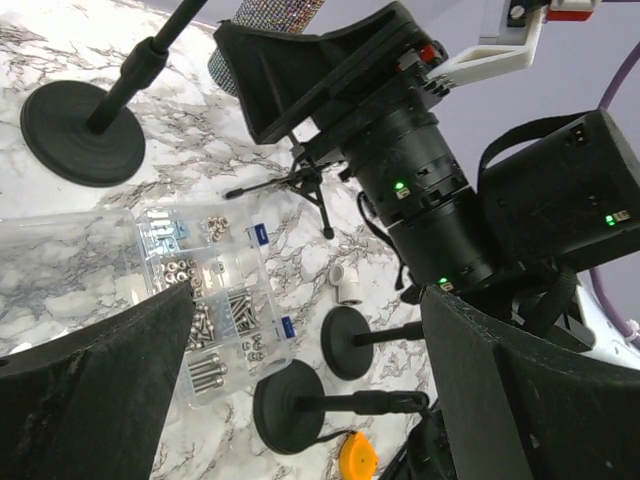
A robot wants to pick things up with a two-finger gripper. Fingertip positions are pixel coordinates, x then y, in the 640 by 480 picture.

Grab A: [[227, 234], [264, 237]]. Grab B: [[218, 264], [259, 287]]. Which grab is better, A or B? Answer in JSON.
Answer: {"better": "A", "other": "misses"}

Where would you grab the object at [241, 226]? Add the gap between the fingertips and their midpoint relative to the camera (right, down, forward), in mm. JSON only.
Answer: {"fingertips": [[233, 241], [266, 249]], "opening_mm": 51, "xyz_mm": [-90, 1, 491]}

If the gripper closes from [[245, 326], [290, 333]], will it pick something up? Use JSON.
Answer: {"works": true}

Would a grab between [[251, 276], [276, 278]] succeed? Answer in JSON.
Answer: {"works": false, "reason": "misses"}

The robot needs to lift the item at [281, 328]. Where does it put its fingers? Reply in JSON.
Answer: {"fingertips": [[273, 355], [274, 285]]}

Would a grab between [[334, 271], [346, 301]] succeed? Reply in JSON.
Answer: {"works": false, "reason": "too_narrow"}

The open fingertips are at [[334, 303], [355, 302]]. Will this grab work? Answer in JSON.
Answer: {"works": true}

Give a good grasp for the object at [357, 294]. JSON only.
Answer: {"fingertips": [[326, 266], [355, 306]]}

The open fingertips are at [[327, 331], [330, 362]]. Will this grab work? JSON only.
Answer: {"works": false, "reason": "slips"}

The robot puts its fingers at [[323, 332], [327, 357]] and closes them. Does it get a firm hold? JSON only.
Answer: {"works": false, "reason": "too_narrow"}

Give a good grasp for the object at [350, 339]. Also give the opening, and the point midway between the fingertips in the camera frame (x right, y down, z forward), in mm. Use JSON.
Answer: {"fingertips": [[393, 318], [400, 350]], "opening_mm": 44, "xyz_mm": [103, 124, 539]}

